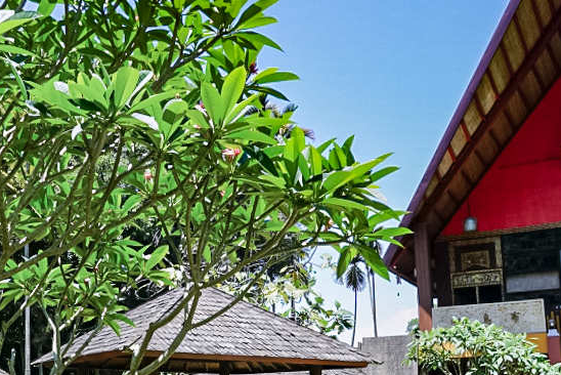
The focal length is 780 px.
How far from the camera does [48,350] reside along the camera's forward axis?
25.1 m

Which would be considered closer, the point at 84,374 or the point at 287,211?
the point at 287,211

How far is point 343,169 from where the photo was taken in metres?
3.95

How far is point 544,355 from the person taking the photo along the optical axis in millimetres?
16647

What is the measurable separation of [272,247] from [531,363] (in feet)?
43.0

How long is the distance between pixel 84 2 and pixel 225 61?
0.91 m

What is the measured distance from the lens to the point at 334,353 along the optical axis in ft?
39.6

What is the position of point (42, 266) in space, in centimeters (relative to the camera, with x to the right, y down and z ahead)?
(-188, 63, 600)

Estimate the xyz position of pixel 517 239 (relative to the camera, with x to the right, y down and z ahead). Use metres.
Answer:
(6.16, 1.37, 20.86)

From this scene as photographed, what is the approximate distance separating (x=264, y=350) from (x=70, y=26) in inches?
315

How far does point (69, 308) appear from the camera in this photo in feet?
19.1

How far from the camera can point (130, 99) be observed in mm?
3487

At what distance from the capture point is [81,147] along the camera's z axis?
13.7 feet

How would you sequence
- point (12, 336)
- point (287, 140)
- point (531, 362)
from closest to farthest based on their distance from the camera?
point (287, 140) → point (531, 362) → point (12, 336)

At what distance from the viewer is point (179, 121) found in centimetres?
369

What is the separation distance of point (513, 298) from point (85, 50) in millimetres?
18429

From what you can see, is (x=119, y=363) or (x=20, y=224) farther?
(x=119, y=363)

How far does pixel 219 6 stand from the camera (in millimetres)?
4103

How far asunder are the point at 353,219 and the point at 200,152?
892mm

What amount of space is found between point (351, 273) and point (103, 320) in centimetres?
4403

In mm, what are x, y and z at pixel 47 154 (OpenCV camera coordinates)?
(-1414, -203, 4628)

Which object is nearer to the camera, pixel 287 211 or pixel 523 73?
pixel 287 211

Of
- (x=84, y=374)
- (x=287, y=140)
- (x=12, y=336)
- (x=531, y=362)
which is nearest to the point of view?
(x=287, y=140)
